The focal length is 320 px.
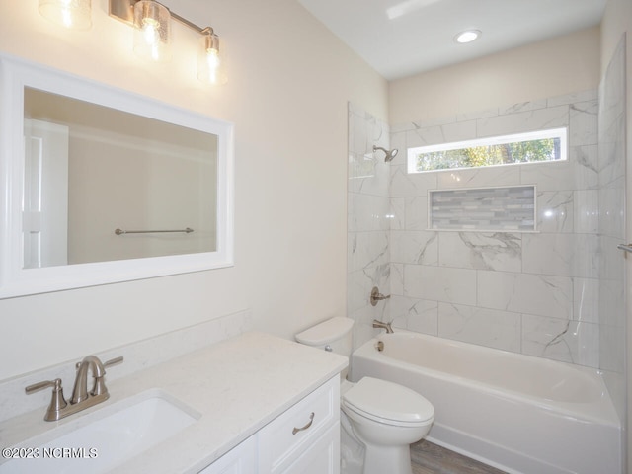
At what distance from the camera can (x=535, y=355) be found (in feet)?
7.79

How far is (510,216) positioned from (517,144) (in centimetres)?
56

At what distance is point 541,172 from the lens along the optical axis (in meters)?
2.34

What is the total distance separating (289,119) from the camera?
184 centimetres

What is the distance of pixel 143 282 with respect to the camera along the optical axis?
1.17 meters

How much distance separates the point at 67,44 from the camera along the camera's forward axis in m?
0.98

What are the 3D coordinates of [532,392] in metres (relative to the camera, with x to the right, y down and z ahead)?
(1.55, 1.11, 2.28)

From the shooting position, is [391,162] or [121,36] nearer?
[121,36]

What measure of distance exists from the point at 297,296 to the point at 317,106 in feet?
4.03

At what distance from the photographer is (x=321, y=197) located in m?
2.11

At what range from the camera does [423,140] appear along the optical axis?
9.29 ft

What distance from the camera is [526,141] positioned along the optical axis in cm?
243

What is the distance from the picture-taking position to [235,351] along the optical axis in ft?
4.31

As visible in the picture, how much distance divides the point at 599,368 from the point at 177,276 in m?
2.70

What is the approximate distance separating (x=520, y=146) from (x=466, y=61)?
0.83 metres

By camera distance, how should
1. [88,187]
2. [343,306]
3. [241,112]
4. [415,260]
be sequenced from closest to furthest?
1. [88,187]
2. [241,112]
3. [343,306]
4. [415,260]

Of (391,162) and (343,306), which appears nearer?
(343,306)

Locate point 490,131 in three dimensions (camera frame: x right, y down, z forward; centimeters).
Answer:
(138, -83, 252)

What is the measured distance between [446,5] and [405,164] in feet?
4.09

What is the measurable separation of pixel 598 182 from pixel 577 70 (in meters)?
0.80

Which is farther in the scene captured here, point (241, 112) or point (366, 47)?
point (366, 47)

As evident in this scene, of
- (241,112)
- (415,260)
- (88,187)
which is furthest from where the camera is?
(415,260)

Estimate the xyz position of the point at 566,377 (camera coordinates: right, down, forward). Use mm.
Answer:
(1692, 951, 2154)
